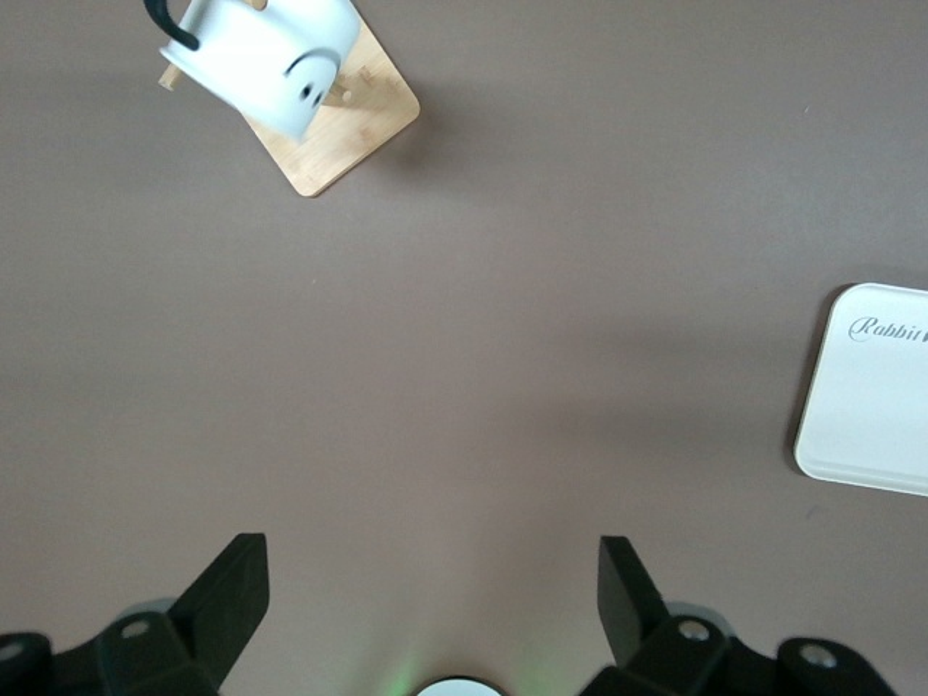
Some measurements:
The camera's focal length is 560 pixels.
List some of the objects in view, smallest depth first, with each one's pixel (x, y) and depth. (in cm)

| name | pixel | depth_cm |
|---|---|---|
| white mug | [276, 63] | 31.4 |
| wooden mug rack | [369, 103] | 58.3 |
| white plastic box | [864, 422] | 61.7 |

